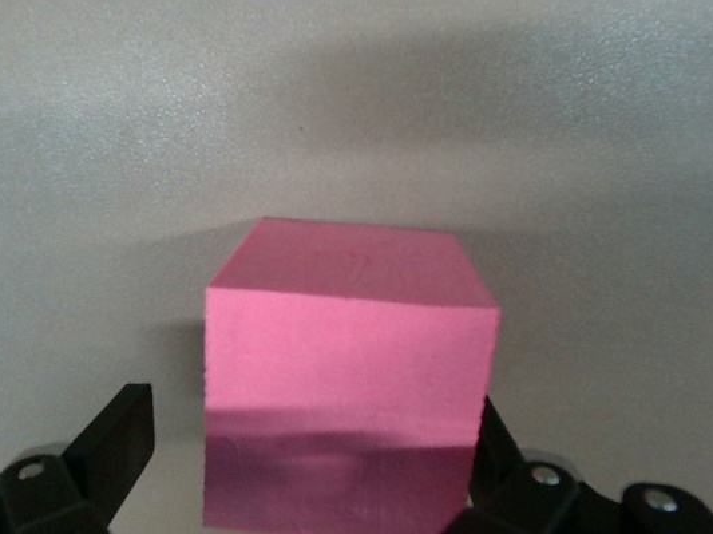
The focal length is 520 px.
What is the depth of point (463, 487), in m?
0.113
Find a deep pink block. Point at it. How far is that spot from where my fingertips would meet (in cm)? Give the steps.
Where the fingertips would meet: at (306, 414), depth: about 16.4 cm
Deep pink block: at (351, 360), depth: about 10.7 cm
Ahead = object depth - fingertip depth = 10.7 - 16.4 = -5.7 cm
Right of the fingertips: about 1.3 cm
Down from the fingertips: about -3.3 cm
Straight-line distance = sqrt(ahead^2 + right^2 + down^2) = sqrt((-5.7)^2 + 1.3^2 + (-3.3)^2) = 6.7 cm
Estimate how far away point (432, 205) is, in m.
0.159
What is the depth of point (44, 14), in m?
0.150
